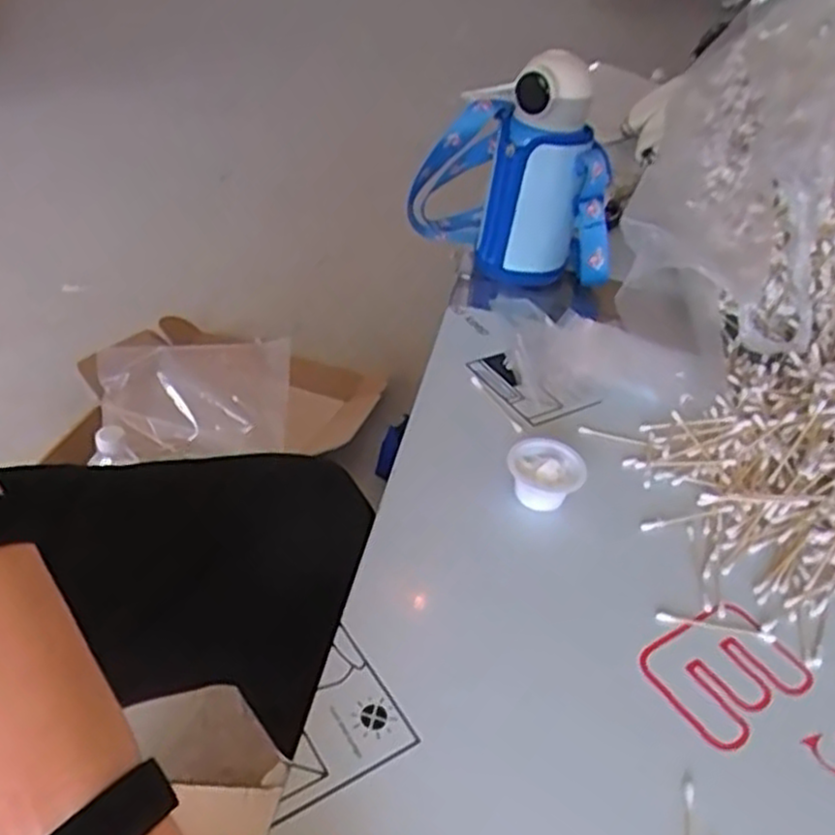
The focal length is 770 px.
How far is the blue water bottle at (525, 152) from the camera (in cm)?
76.8
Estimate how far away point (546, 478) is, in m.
0.534
